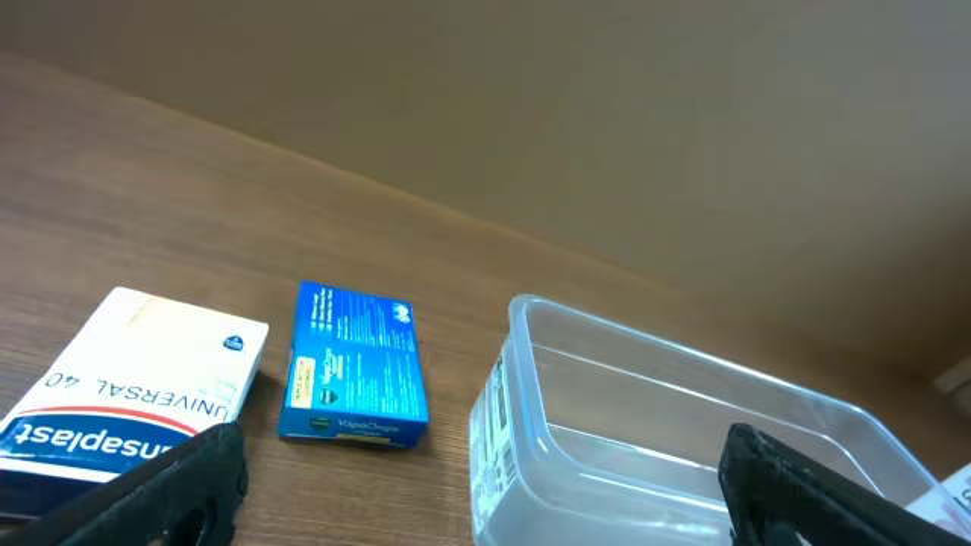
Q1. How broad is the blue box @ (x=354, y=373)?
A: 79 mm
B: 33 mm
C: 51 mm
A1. A

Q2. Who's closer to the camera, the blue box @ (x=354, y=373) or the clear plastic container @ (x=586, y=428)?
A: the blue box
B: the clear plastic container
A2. A

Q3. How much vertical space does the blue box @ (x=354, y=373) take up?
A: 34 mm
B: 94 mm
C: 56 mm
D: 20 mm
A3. A

